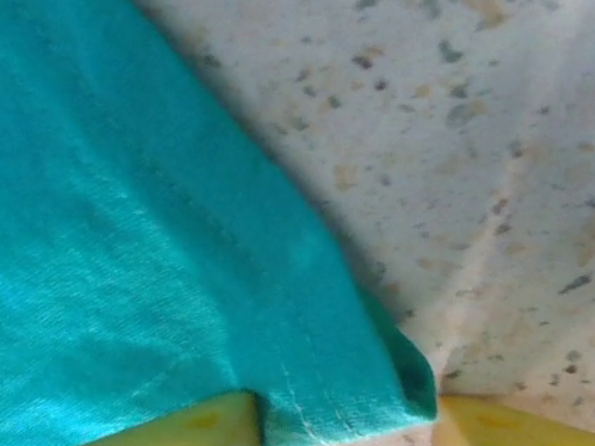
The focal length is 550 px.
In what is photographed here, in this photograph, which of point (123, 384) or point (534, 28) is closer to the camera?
point (534, 28)

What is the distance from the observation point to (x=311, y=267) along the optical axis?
77 millimetres

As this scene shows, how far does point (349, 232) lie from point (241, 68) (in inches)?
1.04

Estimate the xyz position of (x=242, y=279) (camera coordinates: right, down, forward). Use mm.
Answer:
(-8, 8, 81)

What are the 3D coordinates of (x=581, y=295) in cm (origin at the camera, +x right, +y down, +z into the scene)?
(4.0, 1.0, 7.3)

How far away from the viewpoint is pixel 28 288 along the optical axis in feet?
0.294

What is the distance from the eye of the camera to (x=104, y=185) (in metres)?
0.079

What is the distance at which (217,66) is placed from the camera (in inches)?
2.76

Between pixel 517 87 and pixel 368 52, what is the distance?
0.060ft

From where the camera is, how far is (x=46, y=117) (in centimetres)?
7.6

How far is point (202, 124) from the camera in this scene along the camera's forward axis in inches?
2.85

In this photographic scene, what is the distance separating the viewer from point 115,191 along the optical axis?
79mm

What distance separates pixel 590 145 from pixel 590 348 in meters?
0.032

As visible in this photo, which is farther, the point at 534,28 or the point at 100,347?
the point at 100,347

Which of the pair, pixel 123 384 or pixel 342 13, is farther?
pixel 123 384

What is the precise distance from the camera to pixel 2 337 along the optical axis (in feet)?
0.311

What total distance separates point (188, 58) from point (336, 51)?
0.019m

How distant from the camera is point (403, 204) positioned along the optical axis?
0.240ft

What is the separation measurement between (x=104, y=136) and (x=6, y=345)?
0.044 metres

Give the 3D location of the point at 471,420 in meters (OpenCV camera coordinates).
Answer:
(0.025, 0.028, 0.077)
